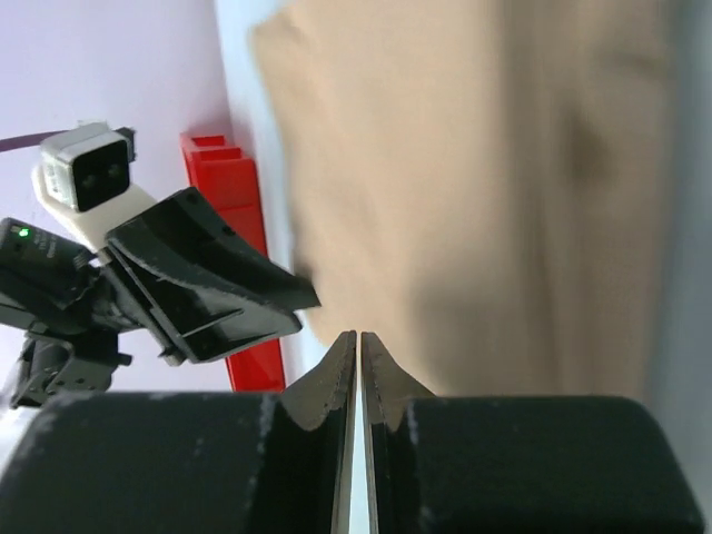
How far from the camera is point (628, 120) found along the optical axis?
0.092 m

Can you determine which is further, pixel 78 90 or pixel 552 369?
pixel 78 90

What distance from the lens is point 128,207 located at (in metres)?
0.307

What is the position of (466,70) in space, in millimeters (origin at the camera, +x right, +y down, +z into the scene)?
(30, -56, 121)

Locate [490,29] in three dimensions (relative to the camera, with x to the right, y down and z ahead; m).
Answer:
(0.033, -0.062, 0.111)

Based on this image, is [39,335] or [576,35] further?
[39,335]

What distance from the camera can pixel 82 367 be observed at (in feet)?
1.207

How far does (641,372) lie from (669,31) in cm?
7.5

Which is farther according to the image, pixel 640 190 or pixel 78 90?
pixel 78 90

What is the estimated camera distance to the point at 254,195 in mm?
575

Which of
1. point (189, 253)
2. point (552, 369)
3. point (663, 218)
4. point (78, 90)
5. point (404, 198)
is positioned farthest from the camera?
point (78, 90)

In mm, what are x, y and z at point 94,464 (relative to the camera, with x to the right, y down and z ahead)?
(-20, 15, 32)

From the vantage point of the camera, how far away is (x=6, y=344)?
75.4cm

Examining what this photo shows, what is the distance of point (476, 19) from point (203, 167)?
47.8 cm

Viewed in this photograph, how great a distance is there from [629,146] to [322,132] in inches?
6.49

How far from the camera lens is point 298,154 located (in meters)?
0.269

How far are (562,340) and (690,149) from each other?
55 millimetres

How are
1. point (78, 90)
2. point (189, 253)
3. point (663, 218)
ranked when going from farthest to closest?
point (78, 90) > point (189, 253) > point (663, 218)

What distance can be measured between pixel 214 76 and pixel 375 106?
667mm

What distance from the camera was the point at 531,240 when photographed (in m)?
0.116

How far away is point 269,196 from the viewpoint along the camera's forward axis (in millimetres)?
514

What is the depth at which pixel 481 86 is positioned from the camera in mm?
117

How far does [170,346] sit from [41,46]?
0.598 meters
